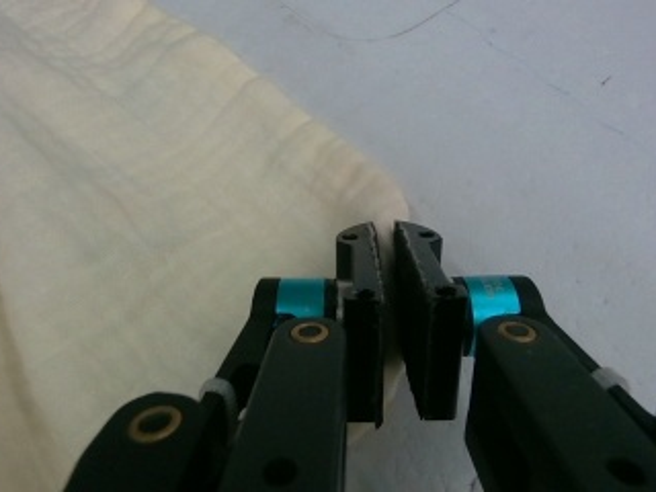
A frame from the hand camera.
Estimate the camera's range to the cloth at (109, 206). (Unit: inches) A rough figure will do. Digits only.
4
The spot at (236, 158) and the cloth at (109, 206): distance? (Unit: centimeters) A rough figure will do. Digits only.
3
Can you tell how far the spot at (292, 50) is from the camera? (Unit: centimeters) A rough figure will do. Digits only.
15
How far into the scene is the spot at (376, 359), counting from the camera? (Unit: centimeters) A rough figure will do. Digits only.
8
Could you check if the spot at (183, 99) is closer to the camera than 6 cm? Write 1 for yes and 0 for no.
0
